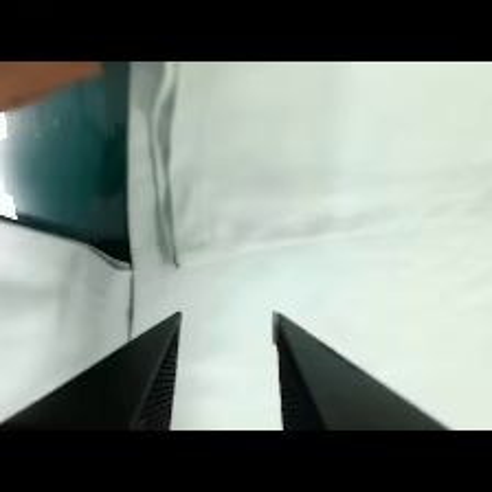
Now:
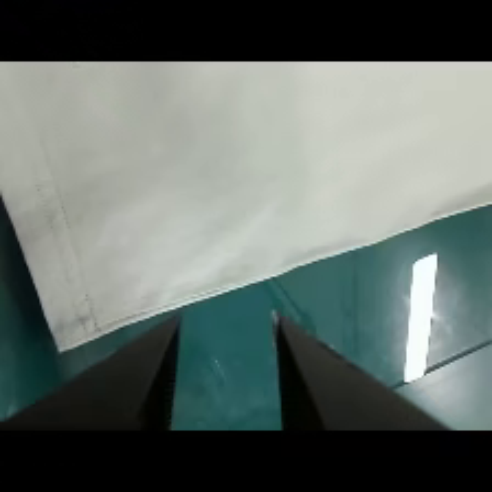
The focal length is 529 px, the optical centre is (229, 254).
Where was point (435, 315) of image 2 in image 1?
out of view
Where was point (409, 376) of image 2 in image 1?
out of view
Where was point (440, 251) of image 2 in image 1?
out of view
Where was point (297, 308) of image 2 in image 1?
out of view
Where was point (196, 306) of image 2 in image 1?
out of view
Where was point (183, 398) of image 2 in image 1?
out of view
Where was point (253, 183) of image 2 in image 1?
out of view
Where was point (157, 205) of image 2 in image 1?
out of view
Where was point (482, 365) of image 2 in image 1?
out of view
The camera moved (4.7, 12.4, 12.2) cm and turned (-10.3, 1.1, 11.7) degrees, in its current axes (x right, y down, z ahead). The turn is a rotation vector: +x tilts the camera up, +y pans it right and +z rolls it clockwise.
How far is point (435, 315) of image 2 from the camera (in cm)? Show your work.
In image 1: out of view, so can't triangulate
Estimated depth ≈ 31.5 cm
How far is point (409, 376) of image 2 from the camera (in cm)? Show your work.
In image 1: out of view, so can't triangulate
Estimated depth ≈ 32.9 cm
